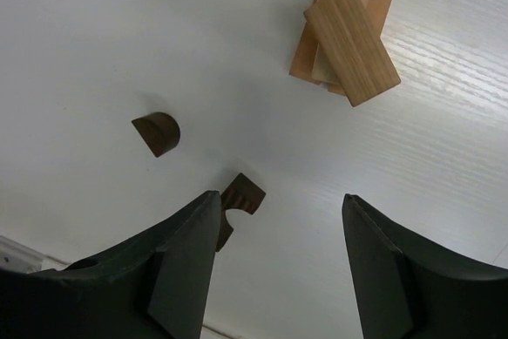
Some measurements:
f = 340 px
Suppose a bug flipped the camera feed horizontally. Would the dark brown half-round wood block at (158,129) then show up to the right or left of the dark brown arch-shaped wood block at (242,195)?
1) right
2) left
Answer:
1)
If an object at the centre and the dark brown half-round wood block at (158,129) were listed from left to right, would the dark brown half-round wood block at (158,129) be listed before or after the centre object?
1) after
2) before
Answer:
2)
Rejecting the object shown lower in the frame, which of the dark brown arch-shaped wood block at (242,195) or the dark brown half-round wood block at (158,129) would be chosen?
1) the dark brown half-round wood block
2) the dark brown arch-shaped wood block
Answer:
1)
